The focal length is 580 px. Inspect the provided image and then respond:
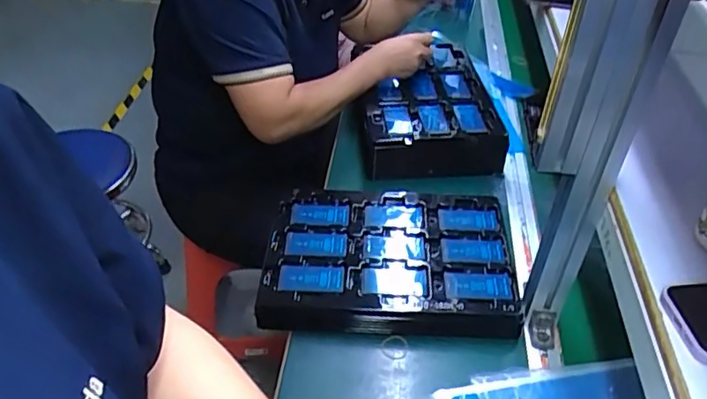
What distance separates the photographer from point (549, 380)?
0.650 meters

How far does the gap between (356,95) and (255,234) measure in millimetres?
325

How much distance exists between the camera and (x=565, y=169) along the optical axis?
58.8 cm

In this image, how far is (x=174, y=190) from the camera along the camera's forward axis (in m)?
1.144

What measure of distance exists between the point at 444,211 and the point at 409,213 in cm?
5.2

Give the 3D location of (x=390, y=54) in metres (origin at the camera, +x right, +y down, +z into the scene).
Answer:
(0.064, -0.253, 1.013)

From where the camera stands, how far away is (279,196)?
1012mm

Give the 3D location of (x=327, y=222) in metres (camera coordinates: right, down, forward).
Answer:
(-0.037, 0.034, 0.833)

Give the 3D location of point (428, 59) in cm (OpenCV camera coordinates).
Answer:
(14.0, -26.0, 108.0)

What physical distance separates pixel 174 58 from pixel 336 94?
0.281 meters

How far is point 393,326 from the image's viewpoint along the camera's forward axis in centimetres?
72.2

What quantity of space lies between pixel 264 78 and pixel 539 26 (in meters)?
0.493

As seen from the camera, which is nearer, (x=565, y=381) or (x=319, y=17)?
(x=565, y=381)

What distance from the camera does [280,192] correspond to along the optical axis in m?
1.007

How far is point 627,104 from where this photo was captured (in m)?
0.527

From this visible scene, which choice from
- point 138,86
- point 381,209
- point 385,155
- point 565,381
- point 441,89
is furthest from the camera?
point 138,86

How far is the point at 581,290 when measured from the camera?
2.797 ft

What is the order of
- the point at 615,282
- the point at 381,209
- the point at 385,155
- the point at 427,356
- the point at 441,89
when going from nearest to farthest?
the point at 615,282, the point at 427,356, the point at 381,209, the point at 385,155, the point at 441,89

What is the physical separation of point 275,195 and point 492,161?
375 mm

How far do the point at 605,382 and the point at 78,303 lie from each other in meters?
0.579

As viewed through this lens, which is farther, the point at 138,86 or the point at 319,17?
the point at 138,86

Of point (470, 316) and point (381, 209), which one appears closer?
point (470, 316)

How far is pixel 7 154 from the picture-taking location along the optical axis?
231 mm
